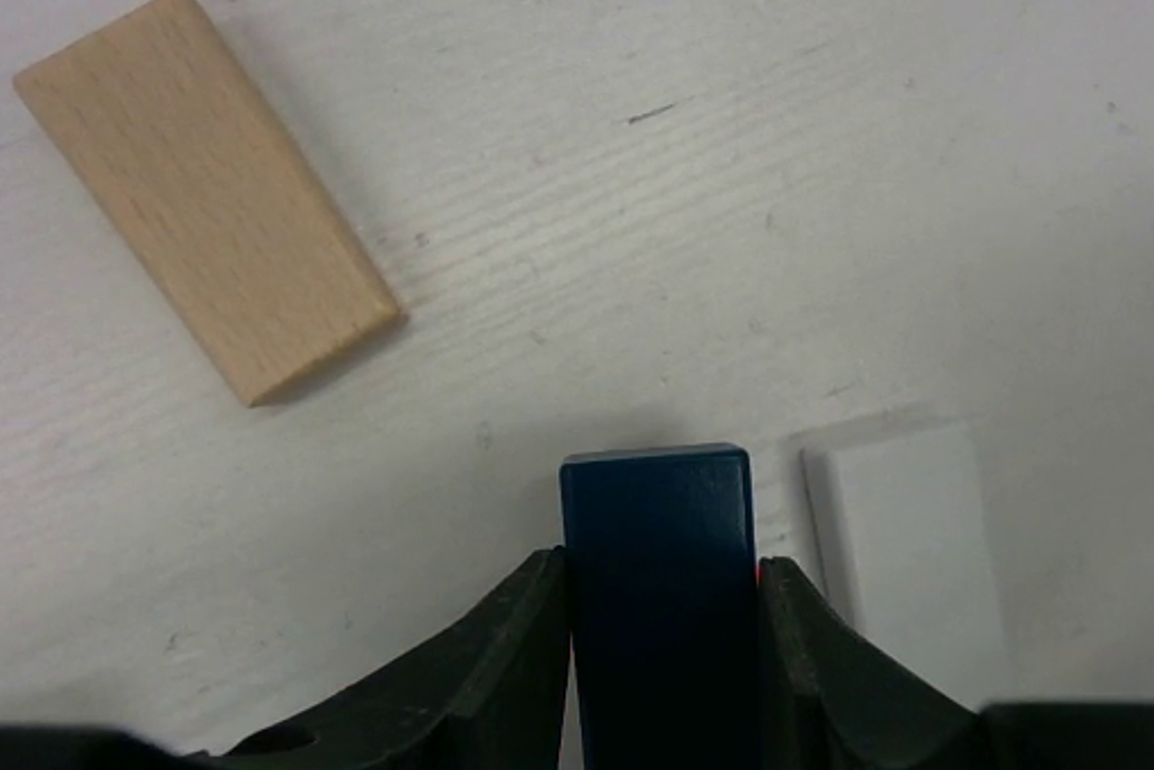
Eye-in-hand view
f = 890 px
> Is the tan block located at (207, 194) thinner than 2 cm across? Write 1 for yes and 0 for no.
0
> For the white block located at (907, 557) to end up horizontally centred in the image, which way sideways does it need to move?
left
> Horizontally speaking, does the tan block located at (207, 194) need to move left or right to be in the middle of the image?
right
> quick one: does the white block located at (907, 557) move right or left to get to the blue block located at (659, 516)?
left
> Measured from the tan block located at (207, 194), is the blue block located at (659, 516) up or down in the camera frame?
down
